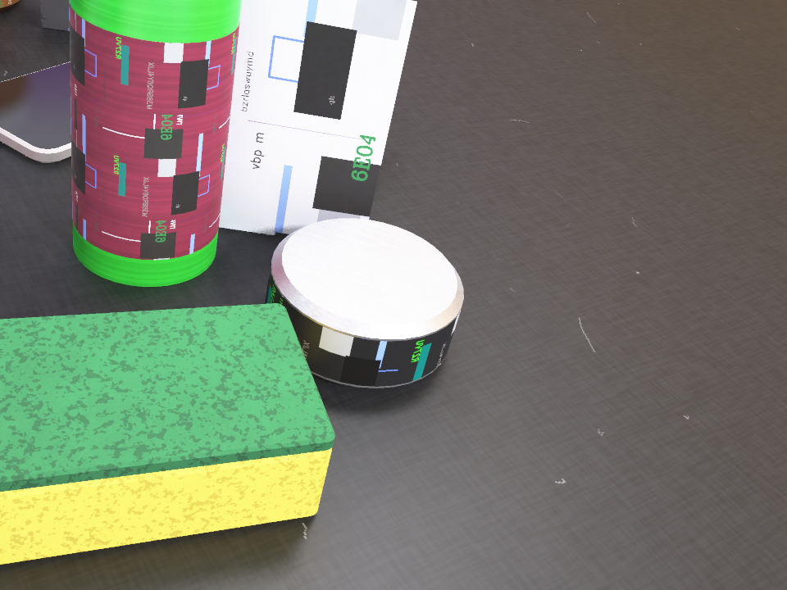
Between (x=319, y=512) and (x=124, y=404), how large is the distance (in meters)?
0.081

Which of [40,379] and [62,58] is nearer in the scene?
[40,379]

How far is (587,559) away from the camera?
0.323 meters

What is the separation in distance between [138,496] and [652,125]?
1.692ft

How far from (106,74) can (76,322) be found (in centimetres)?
9.8

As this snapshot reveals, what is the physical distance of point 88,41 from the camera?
0.333 metres

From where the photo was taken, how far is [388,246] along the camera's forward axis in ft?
1.302

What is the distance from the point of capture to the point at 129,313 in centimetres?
31.7

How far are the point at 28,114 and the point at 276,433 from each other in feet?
0.942

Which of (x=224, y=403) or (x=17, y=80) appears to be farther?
(x=17, y=80)

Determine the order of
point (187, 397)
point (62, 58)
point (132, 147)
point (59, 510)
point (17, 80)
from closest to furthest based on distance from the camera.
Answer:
point (59, 510) → point (187, 397) → point (132, 147) → point (17, 80) → point (62, 58)

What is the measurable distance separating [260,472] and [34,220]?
20.5 cm

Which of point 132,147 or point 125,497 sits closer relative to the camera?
point 125,497

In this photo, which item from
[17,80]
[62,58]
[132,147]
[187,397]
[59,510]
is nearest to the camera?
[59,510]

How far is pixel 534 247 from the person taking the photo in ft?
1.610

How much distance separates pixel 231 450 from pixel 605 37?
0.656 m

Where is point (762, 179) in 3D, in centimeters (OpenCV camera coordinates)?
(26.4, -8.3, 62.9)

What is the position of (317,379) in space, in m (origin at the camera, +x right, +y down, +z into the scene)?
(-0.032, 0.036, 0.370)

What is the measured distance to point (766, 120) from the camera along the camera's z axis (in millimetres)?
725

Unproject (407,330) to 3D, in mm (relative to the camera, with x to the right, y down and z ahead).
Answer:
(5, 14, 354)

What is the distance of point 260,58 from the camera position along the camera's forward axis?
0.390 meters

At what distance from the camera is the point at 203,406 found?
288 millimetres

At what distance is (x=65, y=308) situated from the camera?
37.3 cm
